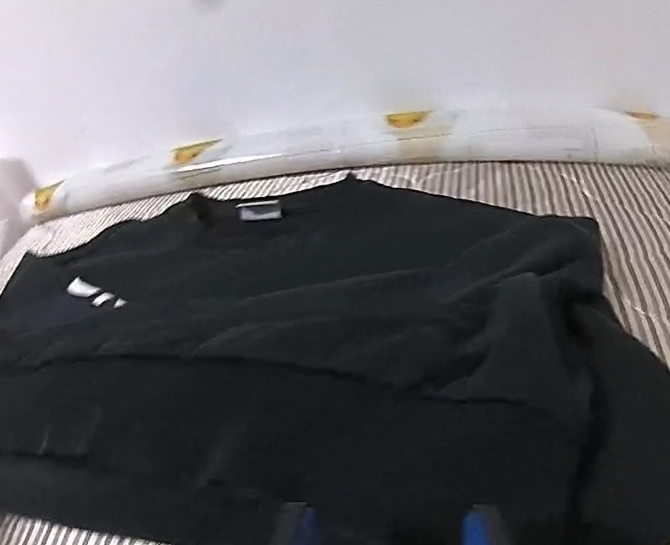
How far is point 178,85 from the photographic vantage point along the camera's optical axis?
0.575m

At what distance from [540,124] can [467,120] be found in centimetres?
7.3

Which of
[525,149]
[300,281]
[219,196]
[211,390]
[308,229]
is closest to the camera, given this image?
[211,390]

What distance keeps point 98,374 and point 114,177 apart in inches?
17.99

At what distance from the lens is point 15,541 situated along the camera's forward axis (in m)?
0.226

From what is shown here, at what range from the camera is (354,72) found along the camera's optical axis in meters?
0.529

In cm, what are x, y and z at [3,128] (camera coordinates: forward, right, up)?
(64.8, -49.7, 24.6)

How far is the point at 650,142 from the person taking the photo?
0.429 m

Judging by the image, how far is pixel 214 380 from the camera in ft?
0.707

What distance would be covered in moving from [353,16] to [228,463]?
0.461 metres

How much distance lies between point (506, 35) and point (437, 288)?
12.62 inches

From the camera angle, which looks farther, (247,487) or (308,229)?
(308,229)

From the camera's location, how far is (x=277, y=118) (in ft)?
1.895

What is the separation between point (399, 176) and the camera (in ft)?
1.630

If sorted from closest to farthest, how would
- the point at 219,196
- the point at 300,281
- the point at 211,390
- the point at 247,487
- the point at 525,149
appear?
the point at 247,487, the point at 211,390, the point at 300,281, the point at 525,149, the point at 219,196

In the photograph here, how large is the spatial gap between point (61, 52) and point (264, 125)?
303 mm

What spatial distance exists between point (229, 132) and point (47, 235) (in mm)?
278

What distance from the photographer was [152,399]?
210 mm

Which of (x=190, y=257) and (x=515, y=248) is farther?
(x=190, y=257)

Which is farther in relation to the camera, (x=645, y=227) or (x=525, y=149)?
(x=525, y=149)

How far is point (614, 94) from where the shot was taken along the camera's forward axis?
467 mm

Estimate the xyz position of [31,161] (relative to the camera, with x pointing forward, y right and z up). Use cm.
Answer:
(67.7, -45.6, 19.1)

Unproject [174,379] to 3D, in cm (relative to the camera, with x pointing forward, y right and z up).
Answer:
(21.6, -7.1, -4.4)
